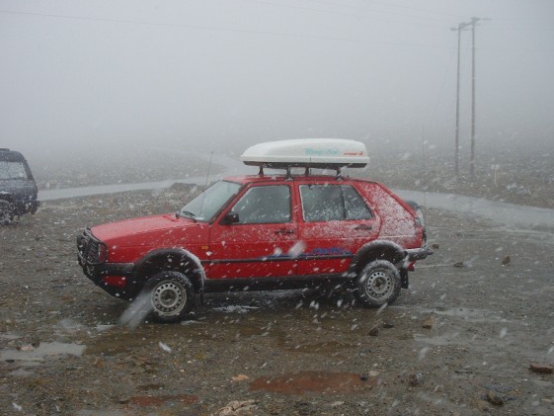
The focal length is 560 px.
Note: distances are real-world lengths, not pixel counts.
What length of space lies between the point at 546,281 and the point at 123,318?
6692 millimetres

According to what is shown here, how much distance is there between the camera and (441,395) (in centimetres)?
485

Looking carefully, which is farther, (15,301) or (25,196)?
(25,196)

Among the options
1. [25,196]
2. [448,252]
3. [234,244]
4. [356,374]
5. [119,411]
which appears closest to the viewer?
[119,411]

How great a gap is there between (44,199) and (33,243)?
37.4 ft

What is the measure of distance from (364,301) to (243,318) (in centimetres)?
167

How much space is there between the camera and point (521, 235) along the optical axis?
13.9m

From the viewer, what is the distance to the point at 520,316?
7202mm

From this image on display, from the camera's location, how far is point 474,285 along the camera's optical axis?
29.3ft

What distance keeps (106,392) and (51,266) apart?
574 centimetres

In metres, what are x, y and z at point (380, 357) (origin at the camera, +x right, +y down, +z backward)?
(1.07, 1.54, -5.77)

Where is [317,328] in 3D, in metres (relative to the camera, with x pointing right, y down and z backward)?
(0.49, 1.46, -6.77)

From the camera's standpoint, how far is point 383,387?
5007mm

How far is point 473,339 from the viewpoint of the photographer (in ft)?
20.8

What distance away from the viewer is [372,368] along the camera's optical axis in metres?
5.48

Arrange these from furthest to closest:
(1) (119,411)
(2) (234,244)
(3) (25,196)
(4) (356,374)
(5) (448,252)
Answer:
(3) (25,196) > (5) (448,252) > (2) (234,244) > (4) (356,374) > (1) (119,411)

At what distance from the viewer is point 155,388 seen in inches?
196

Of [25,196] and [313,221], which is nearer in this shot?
[313,221]

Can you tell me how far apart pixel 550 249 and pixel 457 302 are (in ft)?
17.4

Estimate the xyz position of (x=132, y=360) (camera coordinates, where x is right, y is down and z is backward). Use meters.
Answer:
(-1.44, 1.52, -5.56)

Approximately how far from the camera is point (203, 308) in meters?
7.59

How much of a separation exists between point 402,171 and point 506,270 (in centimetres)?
2315
